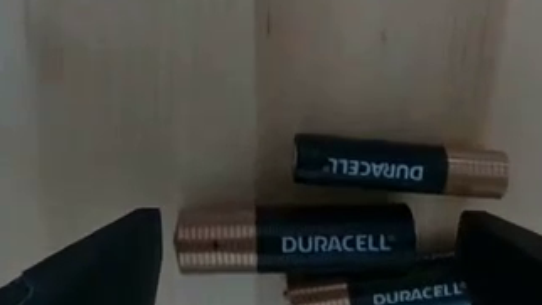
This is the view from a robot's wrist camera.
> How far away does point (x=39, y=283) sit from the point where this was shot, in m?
0.071 metres.
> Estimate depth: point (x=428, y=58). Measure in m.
About 0.110 metres.
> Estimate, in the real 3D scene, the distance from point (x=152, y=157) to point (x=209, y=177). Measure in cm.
That's roughly 1.3 centimetres.
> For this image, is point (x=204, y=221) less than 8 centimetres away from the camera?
Nope
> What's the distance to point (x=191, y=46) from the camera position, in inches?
It's roughly 4.3 inches from the lens.
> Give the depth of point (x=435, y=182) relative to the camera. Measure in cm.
10.9 centimetres, roughly.
